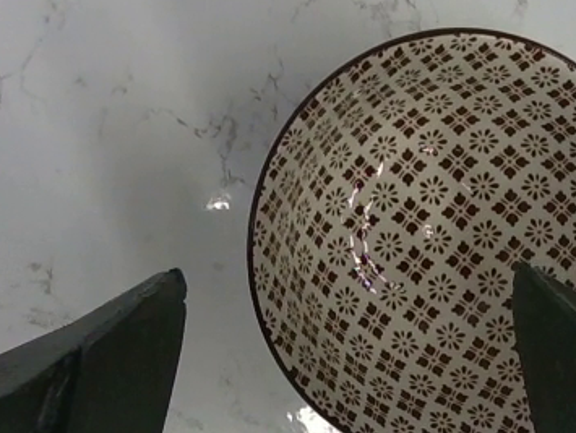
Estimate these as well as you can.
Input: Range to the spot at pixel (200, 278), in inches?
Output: 8.9
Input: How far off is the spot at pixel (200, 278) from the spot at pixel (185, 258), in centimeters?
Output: 0.8
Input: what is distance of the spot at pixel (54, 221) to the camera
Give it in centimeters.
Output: 22.3
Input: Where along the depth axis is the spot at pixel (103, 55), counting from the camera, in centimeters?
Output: 22.0
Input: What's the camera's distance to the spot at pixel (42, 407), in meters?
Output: 0.086
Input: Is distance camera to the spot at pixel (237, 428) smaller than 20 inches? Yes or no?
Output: yes
